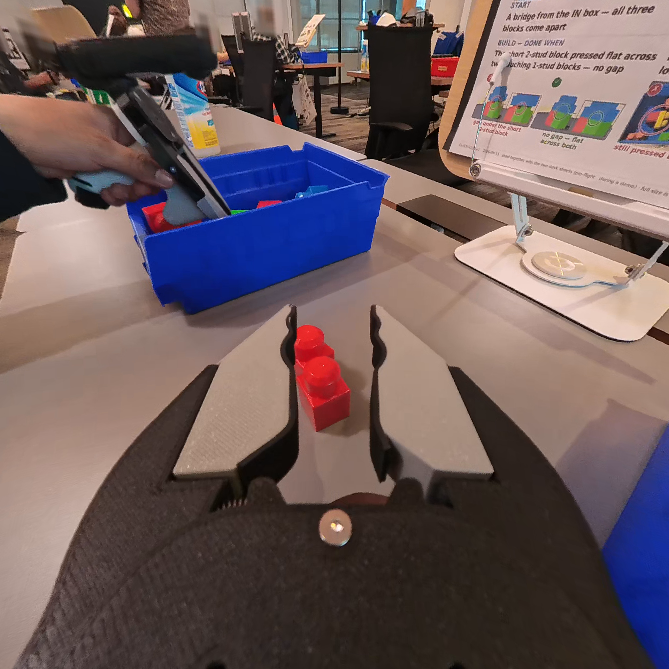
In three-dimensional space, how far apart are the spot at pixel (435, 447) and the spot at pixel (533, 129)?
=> approximately 336 mm
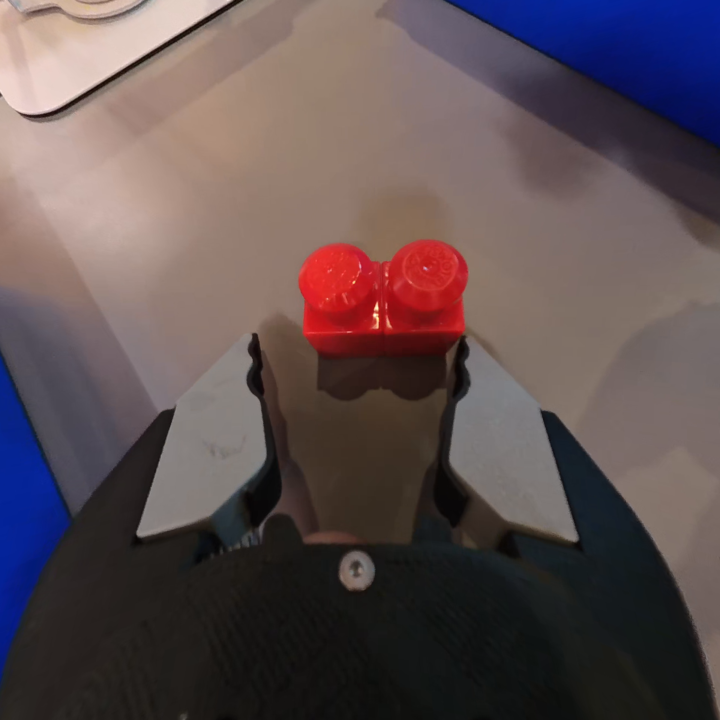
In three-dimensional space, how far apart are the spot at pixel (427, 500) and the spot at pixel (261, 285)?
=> approximately 138 mm
